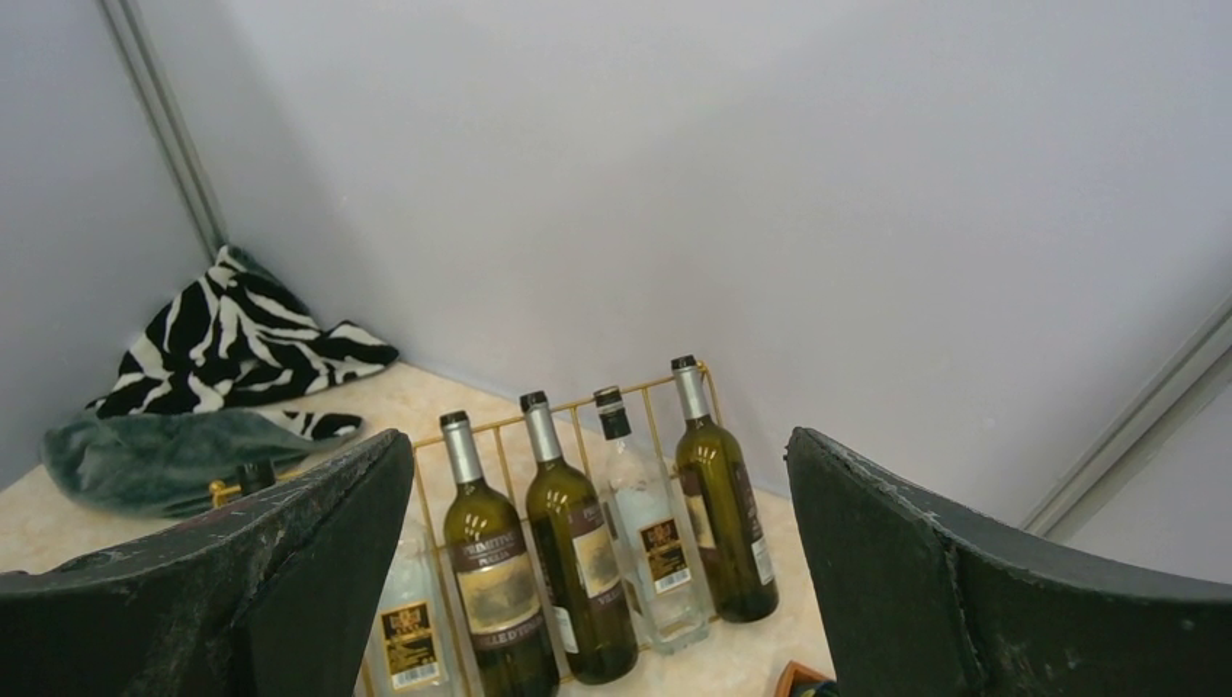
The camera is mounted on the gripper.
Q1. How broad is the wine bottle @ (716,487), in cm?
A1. It measures about 7.0 centimetres.

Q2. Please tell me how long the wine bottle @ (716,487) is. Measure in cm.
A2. Roughly 29.3 centimetres at its longest.

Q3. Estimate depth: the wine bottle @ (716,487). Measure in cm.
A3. It's roughly 67.2 centimetres from the lens.

